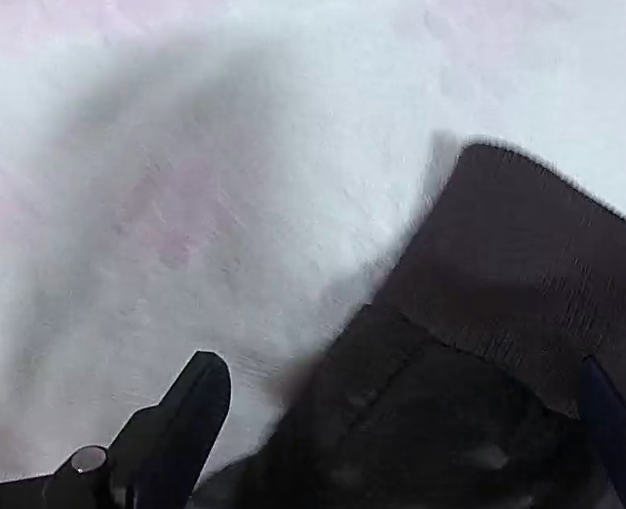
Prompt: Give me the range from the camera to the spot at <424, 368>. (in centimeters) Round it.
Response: approx. 14 centimeters

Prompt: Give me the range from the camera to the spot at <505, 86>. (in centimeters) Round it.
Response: approx. 19 centimeters

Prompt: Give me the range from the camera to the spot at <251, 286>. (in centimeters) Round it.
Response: approx. 15 centimeters

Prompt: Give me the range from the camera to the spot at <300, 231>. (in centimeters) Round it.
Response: approx. 16 centimeters

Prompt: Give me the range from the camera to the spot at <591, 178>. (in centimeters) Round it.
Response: approx. 18 centimeters

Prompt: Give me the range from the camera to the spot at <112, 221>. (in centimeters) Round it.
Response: approx. 15 centimeters

